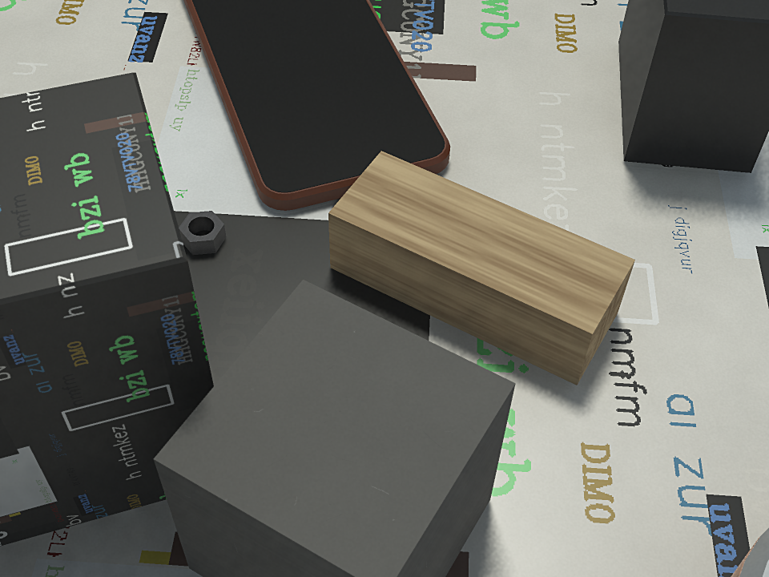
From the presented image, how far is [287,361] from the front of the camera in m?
0.238

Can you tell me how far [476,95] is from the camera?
38.4cm

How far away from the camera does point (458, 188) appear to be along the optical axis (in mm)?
318

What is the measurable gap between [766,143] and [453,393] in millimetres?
200

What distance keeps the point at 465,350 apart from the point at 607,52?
0.511 ft

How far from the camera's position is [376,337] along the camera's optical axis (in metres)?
0.242

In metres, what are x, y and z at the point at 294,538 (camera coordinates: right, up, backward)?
(-0.019, -0.052, -0.211)

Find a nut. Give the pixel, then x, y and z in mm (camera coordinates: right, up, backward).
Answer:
(203,224), at (-60, 21, -338)

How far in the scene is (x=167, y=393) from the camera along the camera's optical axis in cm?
24.1

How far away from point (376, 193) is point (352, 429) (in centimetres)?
10.8

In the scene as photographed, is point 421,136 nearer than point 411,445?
No

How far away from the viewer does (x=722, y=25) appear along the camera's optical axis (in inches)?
12.36

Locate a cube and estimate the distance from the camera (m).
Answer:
(336, 450), 0.223 m

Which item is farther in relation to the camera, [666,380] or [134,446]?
[666,380]

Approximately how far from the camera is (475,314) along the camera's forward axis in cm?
30.7

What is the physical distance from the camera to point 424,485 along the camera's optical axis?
219 mm

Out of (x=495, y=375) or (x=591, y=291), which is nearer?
(x=495, y=375)

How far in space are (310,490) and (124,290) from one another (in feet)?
0.188

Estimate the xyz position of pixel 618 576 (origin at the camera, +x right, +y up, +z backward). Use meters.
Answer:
(0.061, -0.075, -0.268)
